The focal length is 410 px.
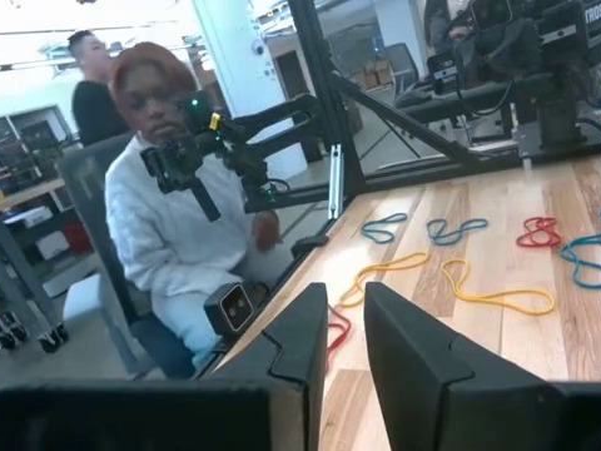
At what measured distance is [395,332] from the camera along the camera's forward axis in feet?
0.261

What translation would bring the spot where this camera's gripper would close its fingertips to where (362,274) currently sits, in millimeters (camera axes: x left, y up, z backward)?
(-65, -43, -403)

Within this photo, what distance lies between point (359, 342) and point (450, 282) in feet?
0.399

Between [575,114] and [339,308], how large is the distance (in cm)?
48.3

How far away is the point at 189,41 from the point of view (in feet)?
14.664

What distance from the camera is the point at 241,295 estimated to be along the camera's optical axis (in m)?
0.479

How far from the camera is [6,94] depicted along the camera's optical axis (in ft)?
13.072

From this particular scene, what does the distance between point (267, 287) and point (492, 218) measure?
31.4 cm

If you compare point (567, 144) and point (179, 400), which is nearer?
point (179, 400)

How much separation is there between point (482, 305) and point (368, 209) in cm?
35.1

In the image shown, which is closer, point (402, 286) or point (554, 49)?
point (402, 286)

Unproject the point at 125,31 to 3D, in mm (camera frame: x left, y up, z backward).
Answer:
(1846, 2046, -4332)

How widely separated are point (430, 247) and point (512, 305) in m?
0.161

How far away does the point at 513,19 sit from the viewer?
1.685ft

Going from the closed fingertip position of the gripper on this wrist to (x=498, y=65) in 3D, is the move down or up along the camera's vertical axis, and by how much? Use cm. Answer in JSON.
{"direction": "up", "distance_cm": 22.0}

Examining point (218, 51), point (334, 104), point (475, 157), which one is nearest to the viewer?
point (475, 157)

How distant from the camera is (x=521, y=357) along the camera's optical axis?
30.9 cm

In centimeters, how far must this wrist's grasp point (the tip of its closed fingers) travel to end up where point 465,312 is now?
31.3

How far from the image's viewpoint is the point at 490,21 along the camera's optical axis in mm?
527

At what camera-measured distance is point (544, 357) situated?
30.2 cm

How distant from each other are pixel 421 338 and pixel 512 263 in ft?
1.331

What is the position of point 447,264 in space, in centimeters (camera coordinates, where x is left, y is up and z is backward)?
(-17.0, -4.6, -46.7)

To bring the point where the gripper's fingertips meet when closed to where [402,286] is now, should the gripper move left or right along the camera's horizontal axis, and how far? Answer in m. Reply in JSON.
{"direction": "right", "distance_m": 0.102}

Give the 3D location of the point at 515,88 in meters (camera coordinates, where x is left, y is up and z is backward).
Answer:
(-0.344, 0.220, -0.645)

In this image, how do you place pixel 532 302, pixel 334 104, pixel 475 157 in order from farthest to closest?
pixel 334 104 > pixel 475 157 > pixel 532 302

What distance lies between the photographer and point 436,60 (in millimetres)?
565
